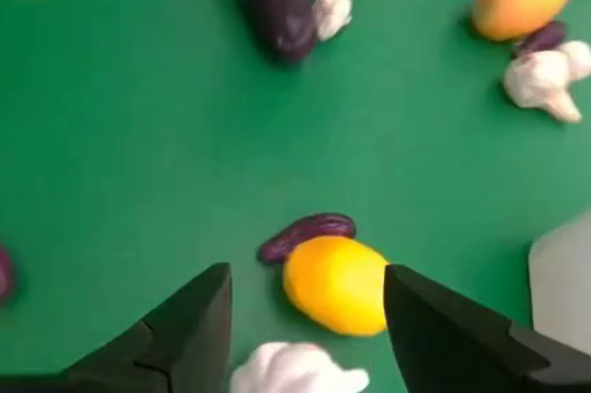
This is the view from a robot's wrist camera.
> Would the fingertips overshoot the yellow fruit at (335, 268) if the gripper advanced 200 mm? Return a boolean.
true
> Which way should the gripper move sideways to get away from the yellow fruit at (335, 268), left or right?
left
